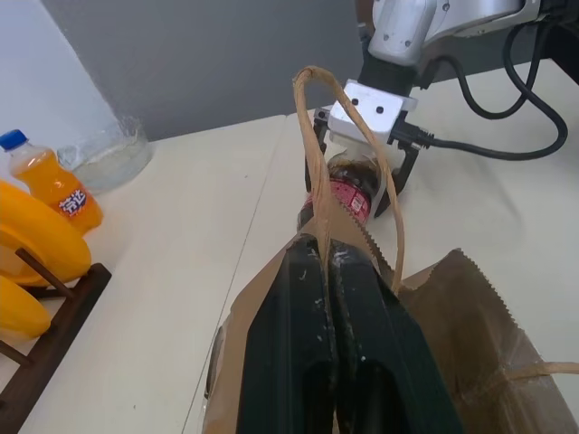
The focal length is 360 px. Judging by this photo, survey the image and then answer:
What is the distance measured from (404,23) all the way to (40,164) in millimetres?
439

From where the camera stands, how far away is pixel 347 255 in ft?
0.25

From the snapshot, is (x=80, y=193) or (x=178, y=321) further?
(x=80, y=193)

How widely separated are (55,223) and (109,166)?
10.93 inches

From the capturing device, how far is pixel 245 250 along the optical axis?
377mm

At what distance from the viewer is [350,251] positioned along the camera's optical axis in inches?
3.10

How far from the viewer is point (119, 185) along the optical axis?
58.3 cm

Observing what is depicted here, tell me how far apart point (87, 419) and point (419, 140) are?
1.133ft

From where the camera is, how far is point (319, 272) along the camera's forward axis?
0.07 meters

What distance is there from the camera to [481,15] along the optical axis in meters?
0.25

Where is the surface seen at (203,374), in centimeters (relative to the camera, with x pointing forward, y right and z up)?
(28.2, -6.8, -12.4)

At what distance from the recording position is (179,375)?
287mm

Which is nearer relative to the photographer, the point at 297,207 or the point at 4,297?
the point at 4,297

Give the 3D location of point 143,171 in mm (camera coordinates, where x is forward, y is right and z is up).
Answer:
(602, -247, 81)

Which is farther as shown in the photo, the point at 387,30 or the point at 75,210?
the point at 75,210

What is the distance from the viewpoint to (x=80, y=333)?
0.36 metres

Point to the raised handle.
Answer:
(366, 133)

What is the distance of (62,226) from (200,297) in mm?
142
